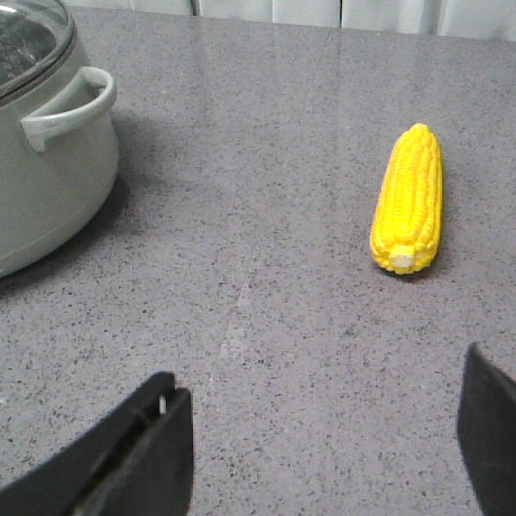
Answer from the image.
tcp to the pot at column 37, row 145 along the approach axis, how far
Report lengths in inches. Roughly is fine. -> 10 inches
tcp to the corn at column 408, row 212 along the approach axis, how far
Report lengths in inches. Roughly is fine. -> 11 inches
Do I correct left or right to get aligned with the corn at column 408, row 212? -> right
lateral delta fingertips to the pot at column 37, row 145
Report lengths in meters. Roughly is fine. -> 0.18 meters to the left
